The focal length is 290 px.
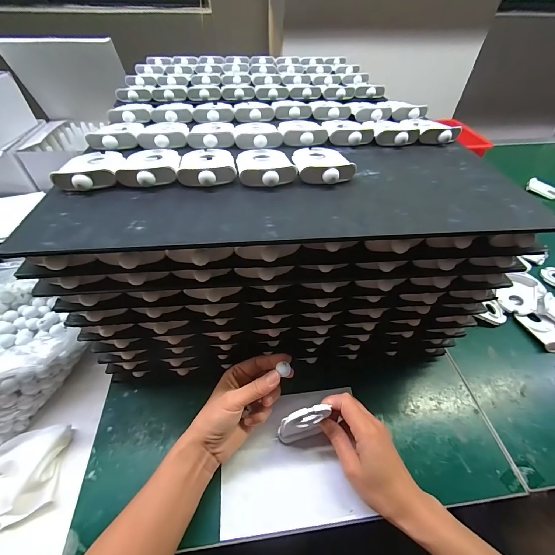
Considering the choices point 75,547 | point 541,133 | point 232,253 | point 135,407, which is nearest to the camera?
point 232,253

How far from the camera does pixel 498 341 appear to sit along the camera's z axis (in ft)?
1.481

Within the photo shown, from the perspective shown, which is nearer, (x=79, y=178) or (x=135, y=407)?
(x=79, y=178)

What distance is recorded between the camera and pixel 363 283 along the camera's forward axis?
308mm

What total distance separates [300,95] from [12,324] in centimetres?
56.3

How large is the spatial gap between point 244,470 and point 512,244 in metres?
0.368

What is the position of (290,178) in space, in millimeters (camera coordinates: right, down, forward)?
(14, -102, 292)

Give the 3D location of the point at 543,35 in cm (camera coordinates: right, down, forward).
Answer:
(89.3, -81.1, 95.8)

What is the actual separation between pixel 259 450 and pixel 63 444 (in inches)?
9.00

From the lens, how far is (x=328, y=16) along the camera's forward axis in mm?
1108

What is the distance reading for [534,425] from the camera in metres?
0.368

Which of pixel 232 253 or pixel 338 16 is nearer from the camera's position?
pixel 232 253

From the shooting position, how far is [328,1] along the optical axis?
107.3cm

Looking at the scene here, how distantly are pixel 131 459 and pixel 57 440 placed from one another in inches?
3.29

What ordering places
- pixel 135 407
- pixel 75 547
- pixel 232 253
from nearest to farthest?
pixel 232 253
pixel 75 547
pixel 135 407

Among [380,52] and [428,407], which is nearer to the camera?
[428,407]

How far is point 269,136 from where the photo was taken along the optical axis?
1.138ft

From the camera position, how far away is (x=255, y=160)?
1.040 feet

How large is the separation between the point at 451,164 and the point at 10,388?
0.575 m

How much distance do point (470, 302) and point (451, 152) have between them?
7.58 inches

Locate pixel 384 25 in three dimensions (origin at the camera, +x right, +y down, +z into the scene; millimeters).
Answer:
(411, -970, 1098)

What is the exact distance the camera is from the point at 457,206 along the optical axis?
0.898ft

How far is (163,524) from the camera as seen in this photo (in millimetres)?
263
